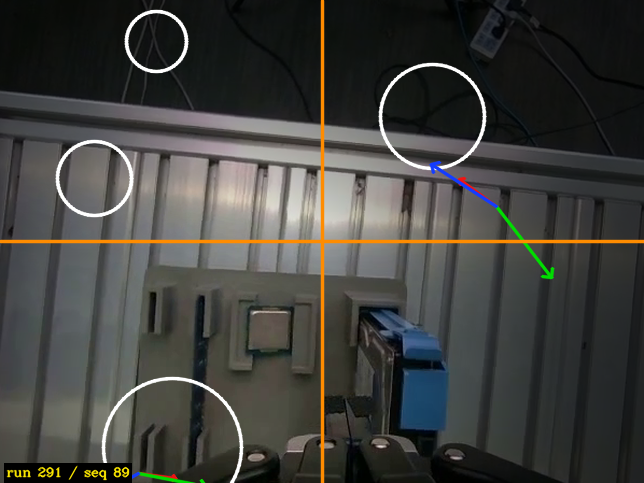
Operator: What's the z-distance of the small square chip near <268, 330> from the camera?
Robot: Approx. 323 mm
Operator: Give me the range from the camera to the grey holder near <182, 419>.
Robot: Approx. 326 mm
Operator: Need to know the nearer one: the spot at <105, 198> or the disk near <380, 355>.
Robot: The disk near <380, 355>
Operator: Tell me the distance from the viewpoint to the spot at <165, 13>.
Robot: Approx. 1206 mm
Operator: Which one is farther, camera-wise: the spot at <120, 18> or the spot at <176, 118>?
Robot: The spot at <120, 18>
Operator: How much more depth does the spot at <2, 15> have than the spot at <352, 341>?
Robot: Approx. 899 mm
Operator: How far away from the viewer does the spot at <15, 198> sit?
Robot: Approx. 346 mm
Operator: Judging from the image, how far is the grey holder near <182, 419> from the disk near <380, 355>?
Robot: Approx. 197 mm
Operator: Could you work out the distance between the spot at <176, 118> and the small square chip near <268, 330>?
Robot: Approx. 186 mm
